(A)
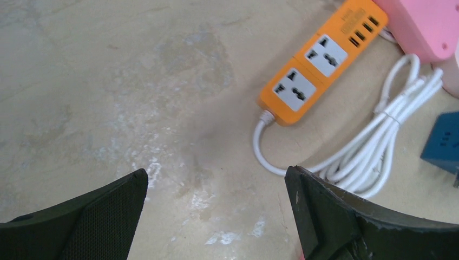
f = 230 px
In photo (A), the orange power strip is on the right.
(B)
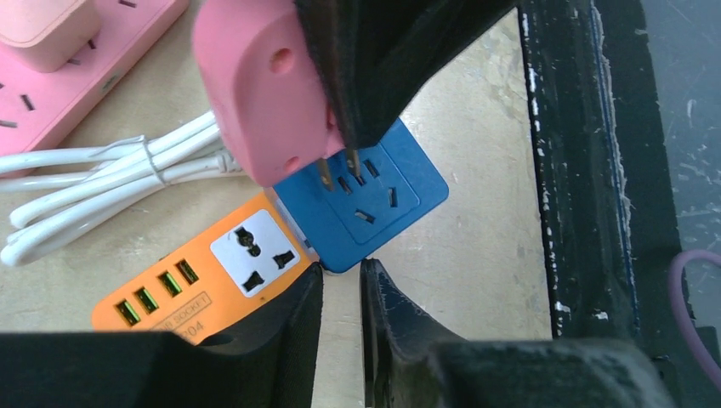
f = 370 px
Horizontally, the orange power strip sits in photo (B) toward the left.
